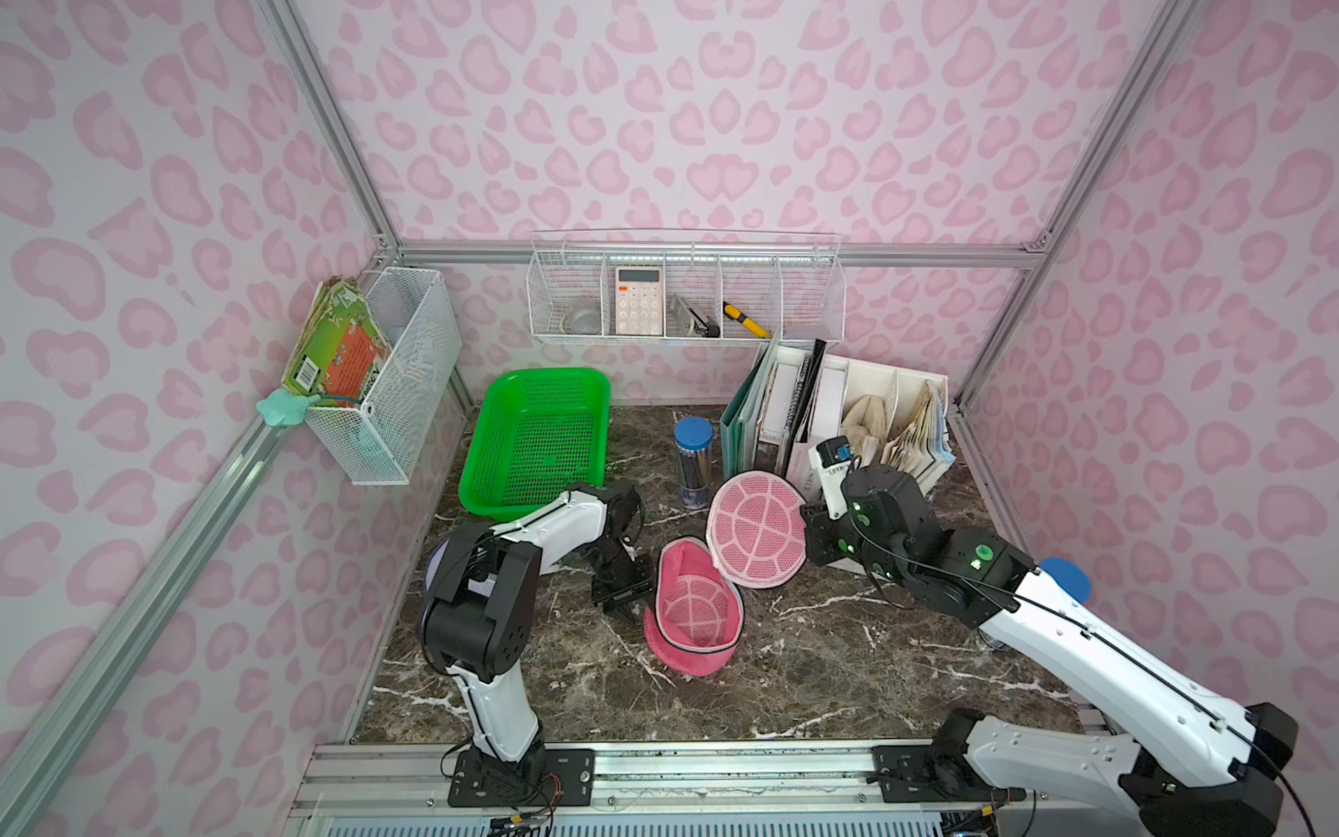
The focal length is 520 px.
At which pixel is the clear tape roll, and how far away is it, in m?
(580, 321), 0.945 m
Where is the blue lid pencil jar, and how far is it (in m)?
(692, 435), 0.906 m
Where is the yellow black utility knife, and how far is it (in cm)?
(729, 310), 100.6 cm
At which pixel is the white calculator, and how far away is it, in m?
(638, 292), 0.961 m
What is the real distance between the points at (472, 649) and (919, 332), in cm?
104.5
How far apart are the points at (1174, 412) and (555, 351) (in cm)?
109.0
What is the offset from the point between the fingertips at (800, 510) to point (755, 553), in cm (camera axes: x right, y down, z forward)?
-5.6, 6.8, 4.4
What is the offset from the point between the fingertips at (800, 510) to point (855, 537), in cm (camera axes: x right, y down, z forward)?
3.0, 1.2, -14.3
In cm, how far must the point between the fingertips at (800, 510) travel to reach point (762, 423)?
18.3
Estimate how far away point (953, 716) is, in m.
0.69
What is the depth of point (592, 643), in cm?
88.1
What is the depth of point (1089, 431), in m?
0.91
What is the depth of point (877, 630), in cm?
88.6
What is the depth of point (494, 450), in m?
1.10
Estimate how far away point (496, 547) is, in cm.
53.8
